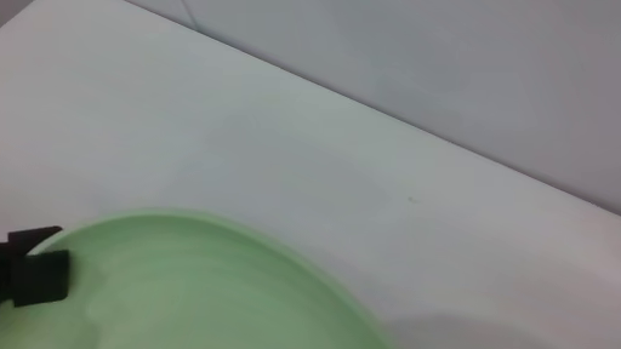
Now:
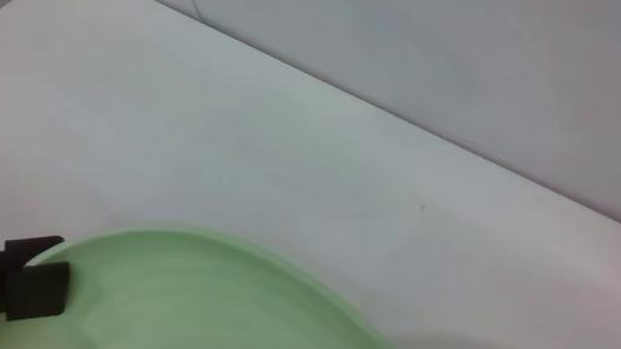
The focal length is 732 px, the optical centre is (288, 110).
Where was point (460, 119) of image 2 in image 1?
[447, 114]
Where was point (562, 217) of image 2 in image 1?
[548, 205]
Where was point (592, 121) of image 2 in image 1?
[570, 110]
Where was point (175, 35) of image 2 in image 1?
[170, 44]
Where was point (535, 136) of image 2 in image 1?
[518, 127]
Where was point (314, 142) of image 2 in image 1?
[308, 142]
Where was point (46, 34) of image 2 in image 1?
[46, 48]
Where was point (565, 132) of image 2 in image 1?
[546, 122]
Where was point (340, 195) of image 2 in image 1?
[334, 193]
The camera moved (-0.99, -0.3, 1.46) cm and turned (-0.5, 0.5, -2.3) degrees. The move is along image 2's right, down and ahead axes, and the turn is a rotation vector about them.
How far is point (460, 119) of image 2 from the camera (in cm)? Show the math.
In image 1: (447, 114)
Lens distortion: small
Without the rotation = (447, 114) rotated by (0.5, -0.5, 2.3) degrees = (440, 114)
Parallax in x = 440 − 460 = -20 px
Pixels from centre = 440 − 288 = 152 px
Depth = (focal length × move right − pixels from centre × move ahead) / parallax = (732 × (-0.99) − 152 × 1.46) / (-20) = (-724.68 − 221.92) / (-20) = -946.6 / (-20) = 47.3 cm
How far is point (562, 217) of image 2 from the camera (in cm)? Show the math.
In image 1: (548, 205)
Lens distortion: small
Without the rotation = (548, 205) rotated by (0.5, -0.5, 2.3) degrees = (537, 208)
Parallax in x = 537 − 562 = -25 px
Pixels from centre = 537 − 288 = 249 px
Depth = (focal length × move right − pixels from centre × move ahead) / parallax = (732 × (-0.99) − 249 × 1.46) / (-25) = (-724.68 − 363.54) / (-25) = -1088.22 / (-25) = 43.5 cm
